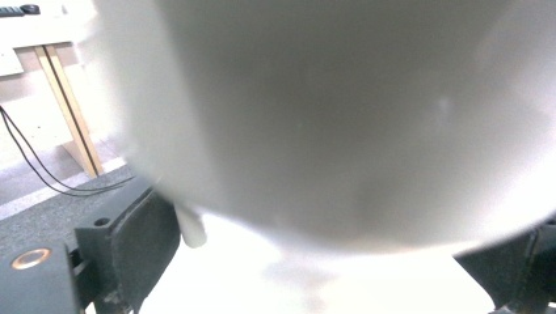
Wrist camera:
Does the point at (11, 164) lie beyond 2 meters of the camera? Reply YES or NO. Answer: NO.
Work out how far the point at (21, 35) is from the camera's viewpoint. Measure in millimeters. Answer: 1041 millimeters.
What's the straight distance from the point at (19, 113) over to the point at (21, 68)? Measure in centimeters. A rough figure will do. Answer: 19 centimeters.
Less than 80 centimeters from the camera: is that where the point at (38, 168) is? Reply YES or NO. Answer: NO.
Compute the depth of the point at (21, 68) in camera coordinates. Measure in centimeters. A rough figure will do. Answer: 108 centimeters.
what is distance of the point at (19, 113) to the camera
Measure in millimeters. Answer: 1146 millimeters.
